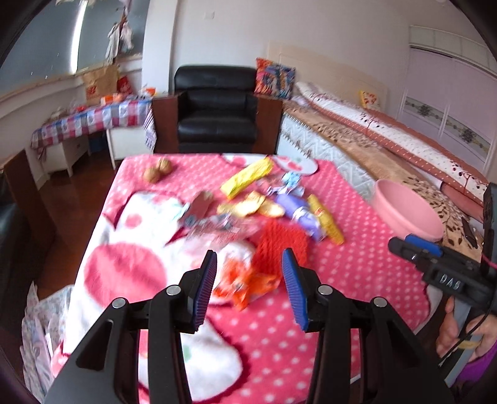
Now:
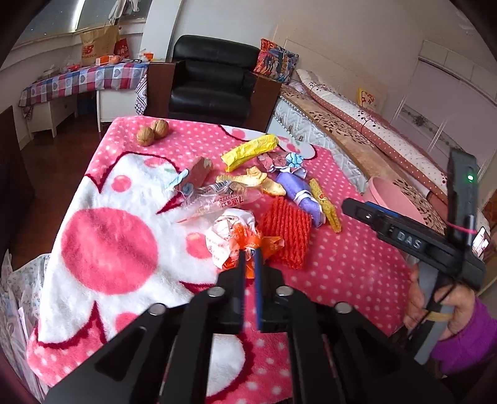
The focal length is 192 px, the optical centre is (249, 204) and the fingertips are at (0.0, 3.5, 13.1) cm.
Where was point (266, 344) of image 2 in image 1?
[263, 355]
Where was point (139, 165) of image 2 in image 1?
[148, 202]
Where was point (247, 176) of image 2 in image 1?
[246, 201]
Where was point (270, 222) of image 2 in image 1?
[266, 244]
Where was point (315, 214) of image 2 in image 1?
[314, 230]
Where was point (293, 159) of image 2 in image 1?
[290, 178]
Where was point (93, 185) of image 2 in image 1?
[109, 223]
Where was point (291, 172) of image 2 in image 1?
[288, 192]
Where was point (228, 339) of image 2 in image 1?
[226, 350]
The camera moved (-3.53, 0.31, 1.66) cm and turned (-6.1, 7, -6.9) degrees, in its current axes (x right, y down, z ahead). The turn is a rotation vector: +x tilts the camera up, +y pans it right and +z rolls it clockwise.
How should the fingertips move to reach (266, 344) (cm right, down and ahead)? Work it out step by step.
In image 1: (263, 355)
Lens distortion: too large to triangulate
Estimated depth ≈ 13.0 cm
Right of the camera ≈ 1.5 cm
Down from the camera ≈ 11.8 cm
From the fingertips = (right, down, depth) − fingertips = (1.5, 11.8, 13.0) − (0.0, 3.5, 13.1) = (1.5, 8.3, -0.1) cm
Between the fingers? no
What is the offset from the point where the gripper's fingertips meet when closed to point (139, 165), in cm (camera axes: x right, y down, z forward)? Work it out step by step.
In image 1: (148, 202)
Lens distortion: too large to triangulate
Estimated depth ≈ 24.2 cm
Right of the camera ≈ -15.9 cm
Down from the camera ≈ -5.8 cm
From the fingertips = (right, down, depth) − fingertips = (-15.9, -5.8, 24.2) − (0.0, 3.5, 13.1) = (-15.9, -9.3, 11.1) cm
Between the fingers? no
